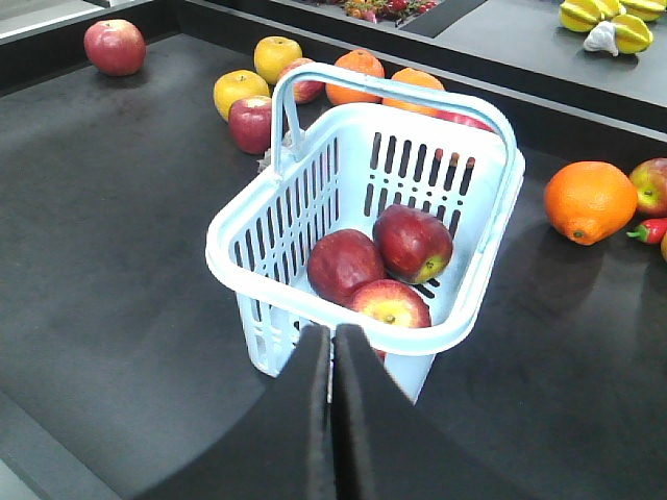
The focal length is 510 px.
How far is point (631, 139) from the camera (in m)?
0.692
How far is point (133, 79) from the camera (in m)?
0.896
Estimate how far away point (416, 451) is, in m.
0.069
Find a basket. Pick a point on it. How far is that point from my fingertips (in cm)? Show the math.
Where the fingertips would meet: at (340, 357), depth ≈ 12.0 cm
Basket: at (224, 245), depth ≈ 37.6 cm
Ahead = object depth - fingertip depth = 37.6 - 12.0 = 25.6 cm
Right of the fingertips ≈ -8.4 cm
Down from the fingertips ≈ -1.8 cm
Distance = √(ahead² + right² + down²) = √(25.6² + (-8.4)² + (-1.8)²) = 27.0 cm
